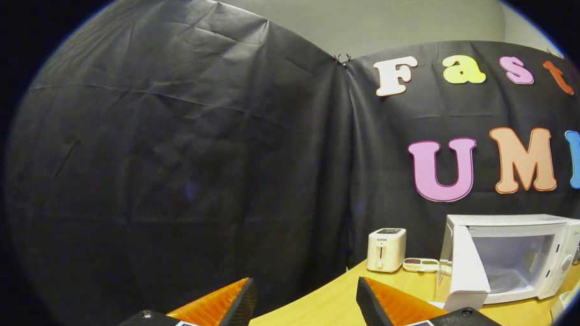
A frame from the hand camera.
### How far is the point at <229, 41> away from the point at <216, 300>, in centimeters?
About 83.6 cm.

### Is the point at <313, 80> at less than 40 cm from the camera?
no

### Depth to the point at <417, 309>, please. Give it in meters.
Roughly 0.064 m from the viewpoint.

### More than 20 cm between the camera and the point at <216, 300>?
no

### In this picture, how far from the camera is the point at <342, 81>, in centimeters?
Around 113.4 cm.

